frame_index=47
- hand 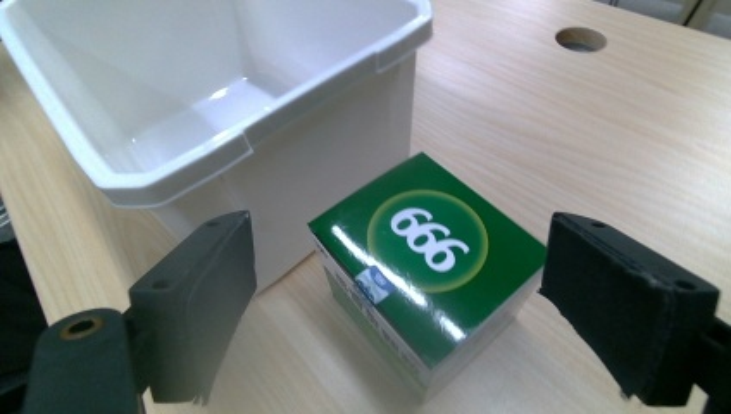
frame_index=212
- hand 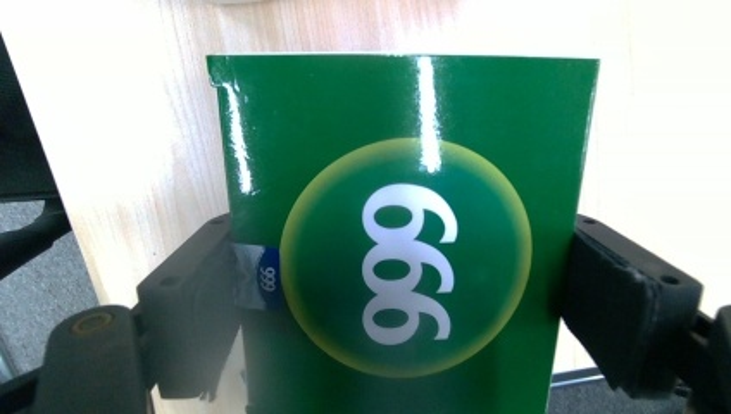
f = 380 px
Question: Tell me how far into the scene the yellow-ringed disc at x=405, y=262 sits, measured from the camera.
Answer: around 7.9 cm

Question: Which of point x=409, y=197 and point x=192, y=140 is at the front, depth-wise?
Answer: point x=409, y=197

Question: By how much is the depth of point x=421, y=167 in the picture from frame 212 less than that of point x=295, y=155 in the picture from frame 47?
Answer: 10.6 cm

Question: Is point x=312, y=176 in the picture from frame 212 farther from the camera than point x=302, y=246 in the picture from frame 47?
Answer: no

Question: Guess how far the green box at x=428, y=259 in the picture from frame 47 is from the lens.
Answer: around 16.2 cm

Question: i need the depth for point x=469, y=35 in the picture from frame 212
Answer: around 19.1 cm

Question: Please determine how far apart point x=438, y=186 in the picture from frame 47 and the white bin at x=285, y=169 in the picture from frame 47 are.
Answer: around 7.5 cm

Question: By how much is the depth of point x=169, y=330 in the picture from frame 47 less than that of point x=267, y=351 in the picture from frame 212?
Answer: 2.1 cm

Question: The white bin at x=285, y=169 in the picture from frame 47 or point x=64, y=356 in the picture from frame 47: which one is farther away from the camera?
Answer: the white bin at x=285, y=169 in the picture from frame 47

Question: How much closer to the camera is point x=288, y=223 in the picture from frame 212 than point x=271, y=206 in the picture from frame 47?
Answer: 11.1 cm

